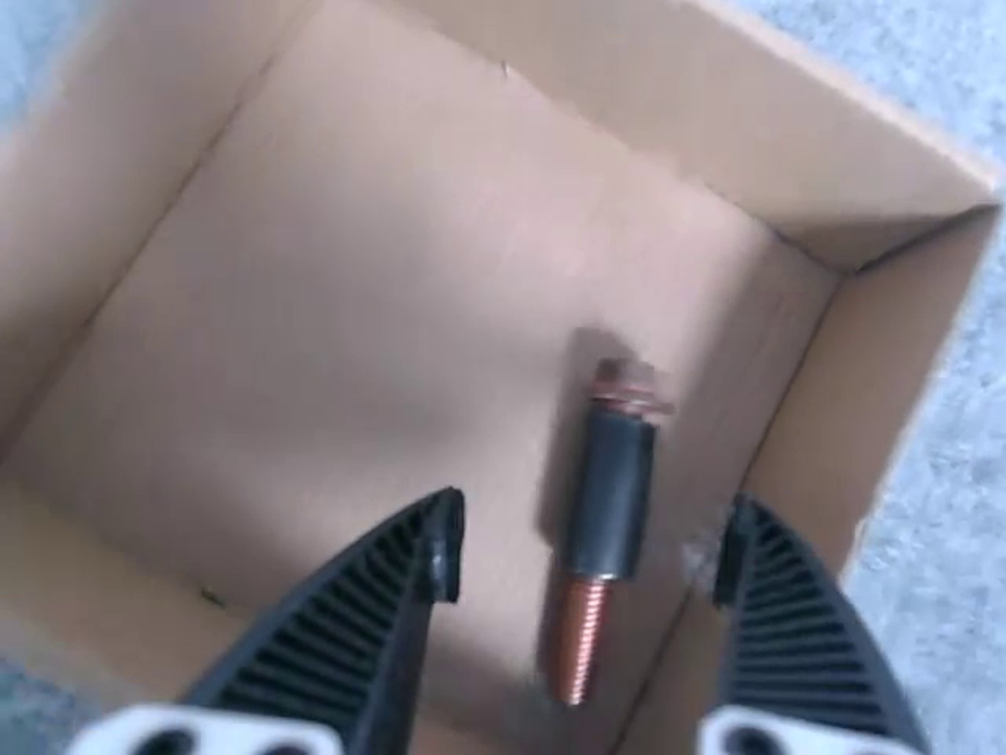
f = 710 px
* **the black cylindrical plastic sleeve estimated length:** 1.5 inches
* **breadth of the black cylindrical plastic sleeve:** 0.6 inches
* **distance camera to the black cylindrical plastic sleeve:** 6.2 inches
